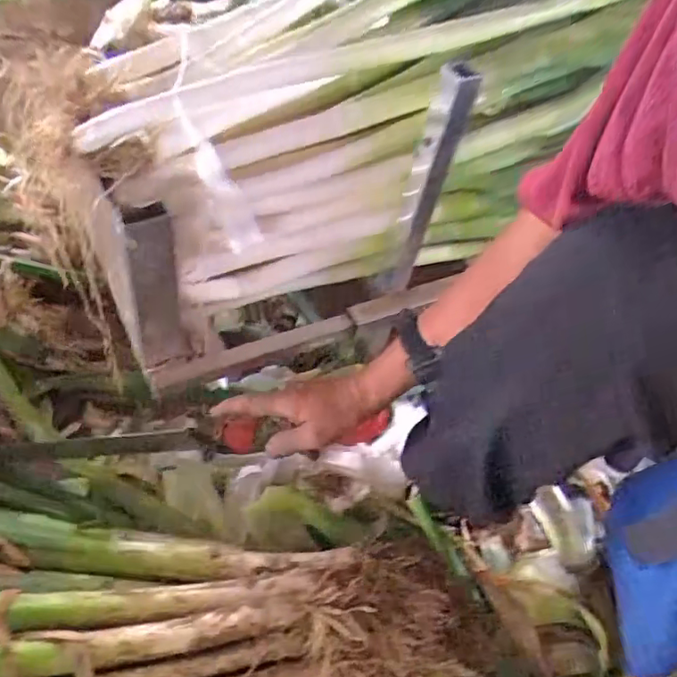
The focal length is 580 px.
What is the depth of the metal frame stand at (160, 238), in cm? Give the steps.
Edges: (114, 276), (478, 95)
Real size ≈ 36.6 cm
Apparent size = √((478 − 114)² + (276 − 95)²) = 407 px
Depth = focal length × real size / apparent size = 580 × 36.6 / 407 = 52.2 cm
